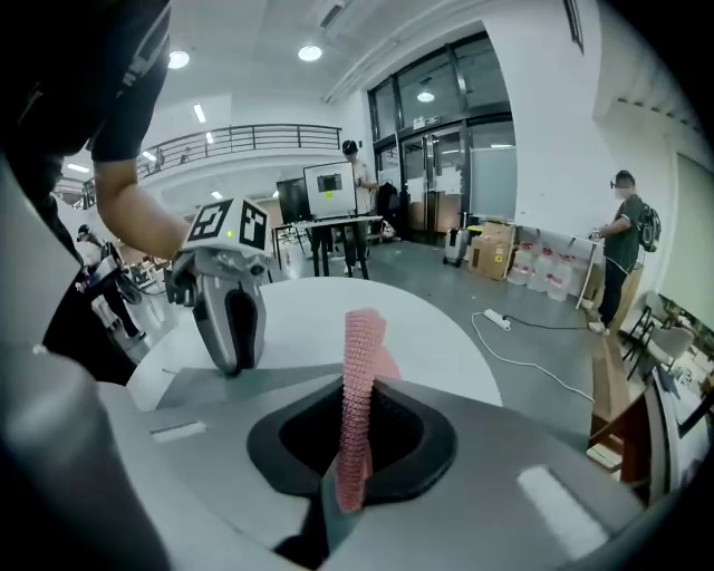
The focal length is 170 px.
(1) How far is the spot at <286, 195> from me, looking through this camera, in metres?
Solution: 1.649 metres, roughly.
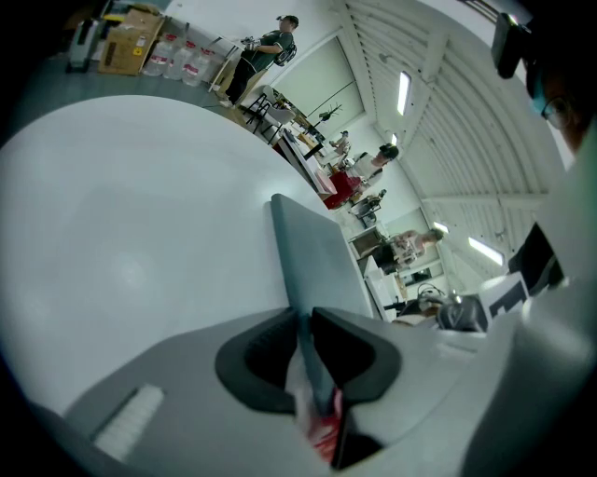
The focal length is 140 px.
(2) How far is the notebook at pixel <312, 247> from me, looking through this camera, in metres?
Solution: 0.164 metres, roughly.
